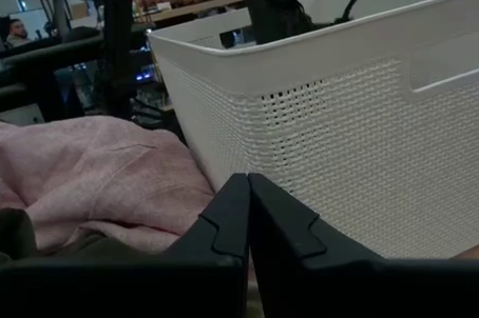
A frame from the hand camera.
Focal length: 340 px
- in the photo, does the white bin located at (382,111) have to go down or up to get to the pink cloth located at (98,175)?
= down
- Alignment check: must the white bin located at (382,111) move left or right in the picture to be in line with the fixed gripper?
= left
- What horizontal direction, left or right, takes the white bin located at (382,111) to the pink cloth located at (98,175) in this picture?
= left
- Does sliding the white bin located at (382,111) across to the pink cloth located at (98,175) bring it closer to the camera or take it farther from the camera?
= farther
